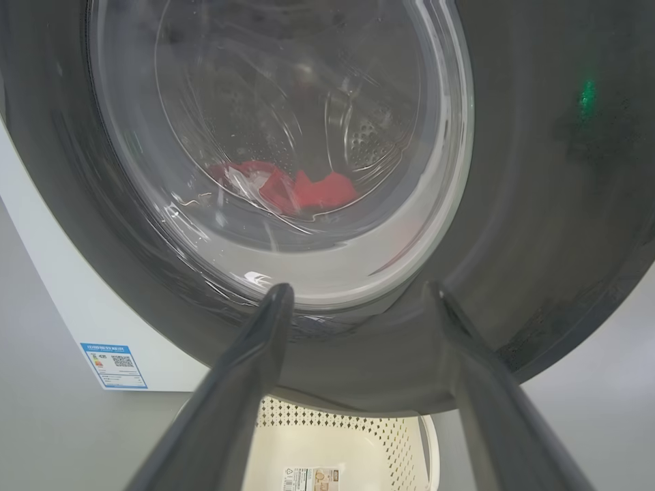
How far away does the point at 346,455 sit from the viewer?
489 millimetres

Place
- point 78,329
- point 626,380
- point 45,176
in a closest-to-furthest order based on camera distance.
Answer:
point 45,176 → point 78,329 → point 626,380

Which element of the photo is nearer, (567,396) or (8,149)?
(8,149)

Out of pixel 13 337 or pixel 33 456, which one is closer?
pixel 33 456

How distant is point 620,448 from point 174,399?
755mm

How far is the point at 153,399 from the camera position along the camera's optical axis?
1.864 ft

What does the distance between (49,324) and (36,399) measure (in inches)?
6.73

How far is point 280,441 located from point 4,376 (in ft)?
1.63

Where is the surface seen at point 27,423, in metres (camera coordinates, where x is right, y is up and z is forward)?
(-0.462, -0.274, 0.527)

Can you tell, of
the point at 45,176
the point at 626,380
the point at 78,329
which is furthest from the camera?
the point at 626,380

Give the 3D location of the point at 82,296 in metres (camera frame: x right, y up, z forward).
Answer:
(-0.307, -0.065, 0.435)

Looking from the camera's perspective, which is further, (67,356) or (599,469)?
(67,356)

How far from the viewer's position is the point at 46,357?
624 millimetres

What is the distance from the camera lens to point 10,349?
63.4 centimetres

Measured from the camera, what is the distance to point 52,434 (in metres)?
0.52

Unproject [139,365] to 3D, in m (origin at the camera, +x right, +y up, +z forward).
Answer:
(-0.278, -0.179, 0.514)

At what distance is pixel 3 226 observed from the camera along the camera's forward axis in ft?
2.78

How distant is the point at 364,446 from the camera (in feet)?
1.64

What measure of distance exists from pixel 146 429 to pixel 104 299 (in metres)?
0.23

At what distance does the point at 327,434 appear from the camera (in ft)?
1.68

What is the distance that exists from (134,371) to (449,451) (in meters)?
0.50

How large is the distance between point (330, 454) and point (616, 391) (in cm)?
57.4

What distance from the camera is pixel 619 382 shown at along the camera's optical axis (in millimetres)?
608
